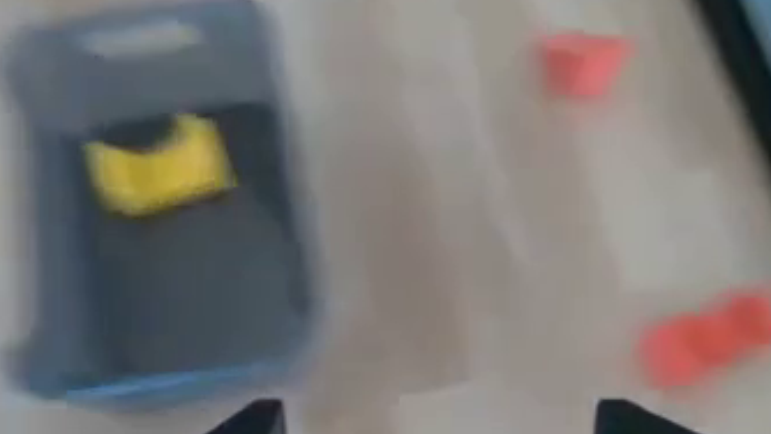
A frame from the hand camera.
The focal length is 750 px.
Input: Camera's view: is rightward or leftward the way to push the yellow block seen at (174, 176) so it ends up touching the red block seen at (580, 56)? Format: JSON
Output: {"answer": "rightward"}
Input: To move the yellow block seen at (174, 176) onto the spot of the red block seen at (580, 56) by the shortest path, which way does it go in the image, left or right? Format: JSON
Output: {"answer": "right"}
